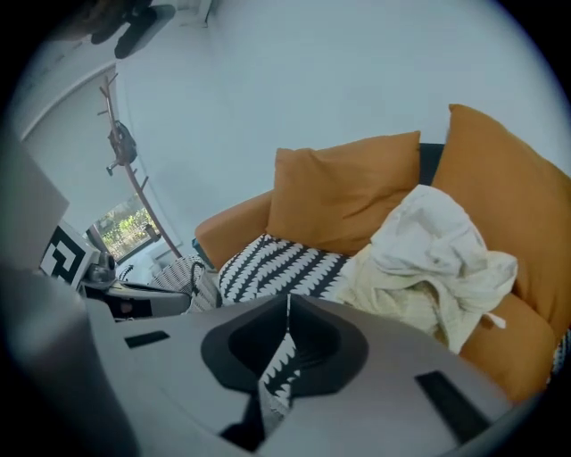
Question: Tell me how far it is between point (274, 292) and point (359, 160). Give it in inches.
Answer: 15.9 in

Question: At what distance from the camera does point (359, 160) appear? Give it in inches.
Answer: 12.3 in

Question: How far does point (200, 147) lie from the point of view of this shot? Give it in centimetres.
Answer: 91.8 cm

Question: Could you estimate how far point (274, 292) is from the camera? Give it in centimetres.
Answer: 31.0 cm

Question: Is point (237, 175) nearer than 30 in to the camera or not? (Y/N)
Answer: N

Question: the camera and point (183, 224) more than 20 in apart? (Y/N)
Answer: Y

